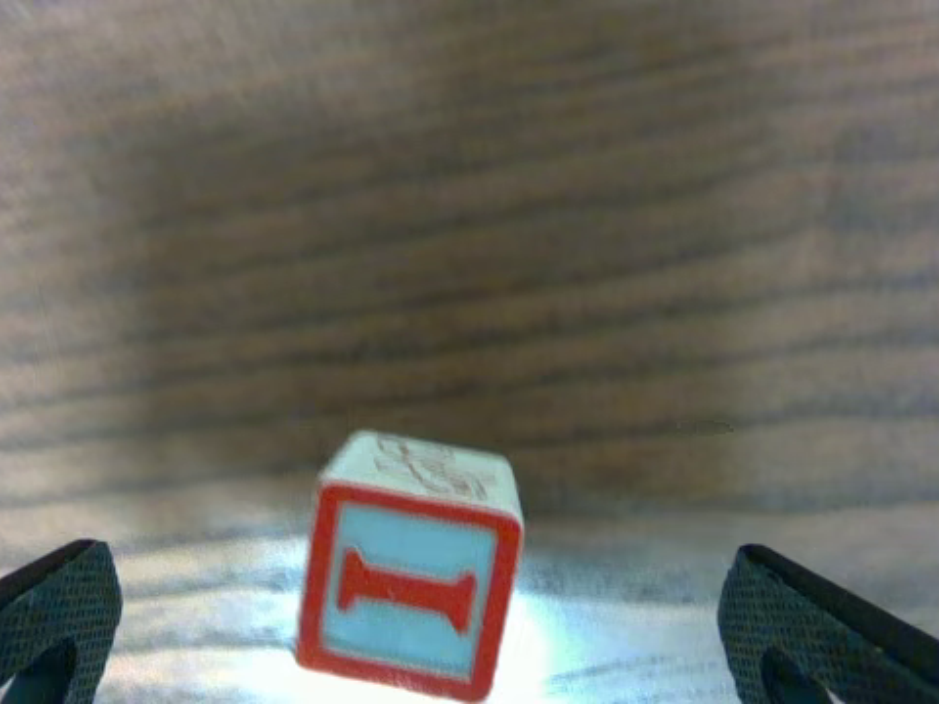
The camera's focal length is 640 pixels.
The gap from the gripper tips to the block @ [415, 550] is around 1.0cm.
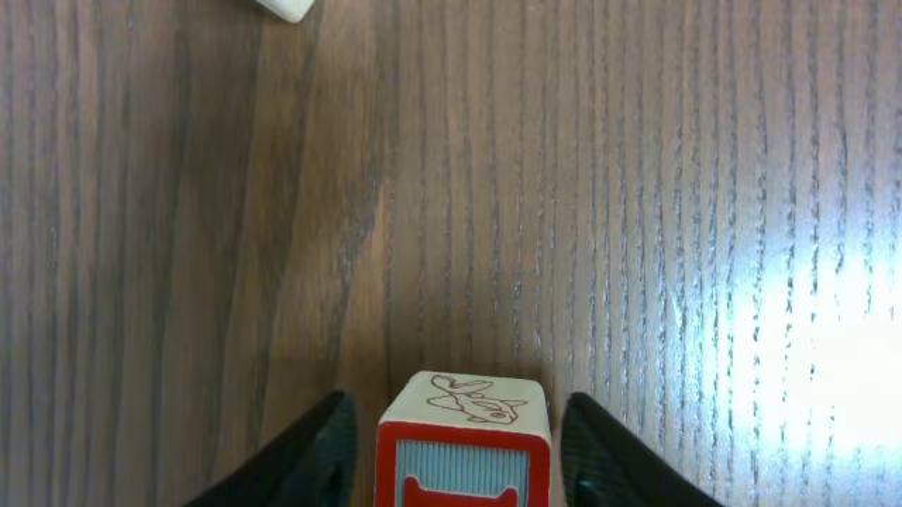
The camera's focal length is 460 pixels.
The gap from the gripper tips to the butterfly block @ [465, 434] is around 2.1cm.
